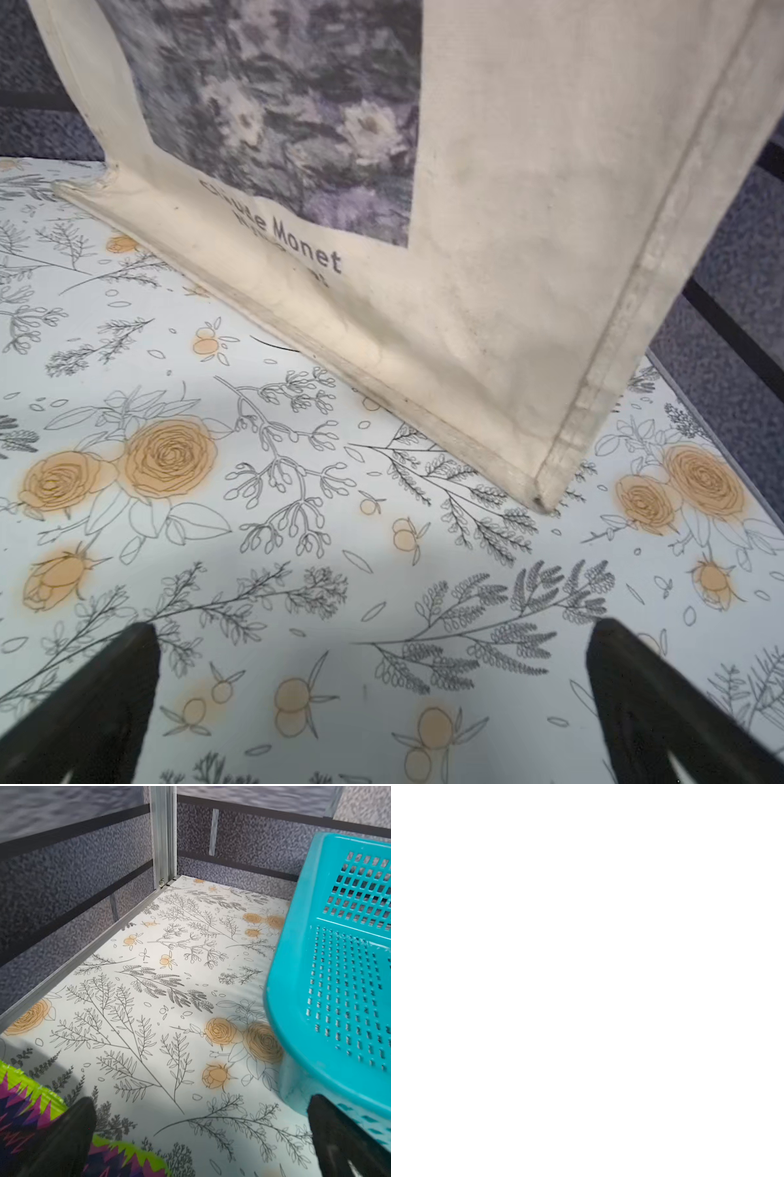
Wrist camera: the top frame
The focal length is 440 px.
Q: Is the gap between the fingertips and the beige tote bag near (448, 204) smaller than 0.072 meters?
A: No.
